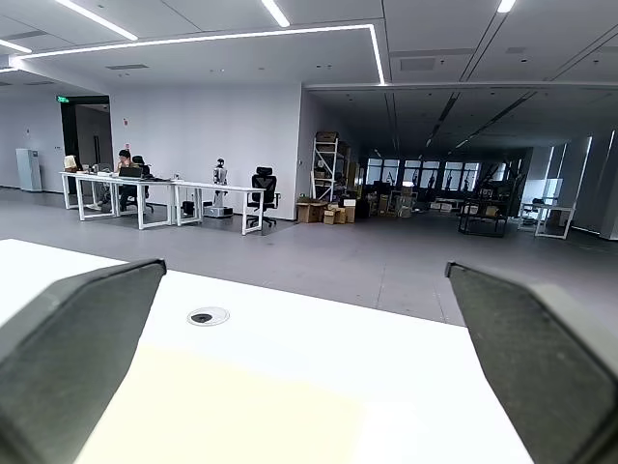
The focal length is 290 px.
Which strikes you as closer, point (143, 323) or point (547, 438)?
point (547, 438)

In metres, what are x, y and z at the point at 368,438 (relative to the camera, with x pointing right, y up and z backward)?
(0.051, -0.158, -0.245)

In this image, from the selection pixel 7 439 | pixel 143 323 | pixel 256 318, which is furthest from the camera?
pixel 256 318

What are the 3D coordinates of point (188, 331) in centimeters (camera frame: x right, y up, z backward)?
(-15.7, -10.8, -38.8)

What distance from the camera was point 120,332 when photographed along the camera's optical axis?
0.248ft

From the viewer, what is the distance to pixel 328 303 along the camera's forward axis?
0.488 metres

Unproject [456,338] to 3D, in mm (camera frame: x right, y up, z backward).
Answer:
(203, -122, -402)

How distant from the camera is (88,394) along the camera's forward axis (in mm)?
63

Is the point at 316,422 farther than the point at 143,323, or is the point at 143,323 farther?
the point at 316,422

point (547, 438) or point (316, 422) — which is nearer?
point (547, 438)

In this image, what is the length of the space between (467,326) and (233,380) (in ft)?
0.888

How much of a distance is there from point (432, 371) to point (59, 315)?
0.361 meters

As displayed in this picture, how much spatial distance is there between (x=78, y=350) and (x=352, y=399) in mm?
275

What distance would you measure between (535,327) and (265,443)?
0.235m

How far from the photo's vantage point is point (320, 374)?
0.320 meters

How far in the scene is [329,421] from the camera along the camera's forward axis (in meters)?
0.258

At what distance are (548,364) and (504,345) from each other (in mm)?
14

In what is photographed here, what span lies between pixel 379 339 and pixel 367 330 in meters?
0.025

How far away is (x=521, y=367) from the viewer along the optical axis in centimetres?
6.5

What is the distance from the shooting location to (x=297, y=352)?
0.358 m

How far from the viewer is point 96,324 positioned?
6.6 cm

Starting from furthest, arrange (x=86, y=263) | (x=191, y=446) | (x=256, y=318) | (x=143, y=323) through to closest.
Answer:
1. (x=86, y=263)
2. (x=256, y=318)
3. (x=191, y=446)
4. (x=143, y=323)

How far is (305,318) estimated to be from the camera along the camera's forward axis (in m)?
0.438
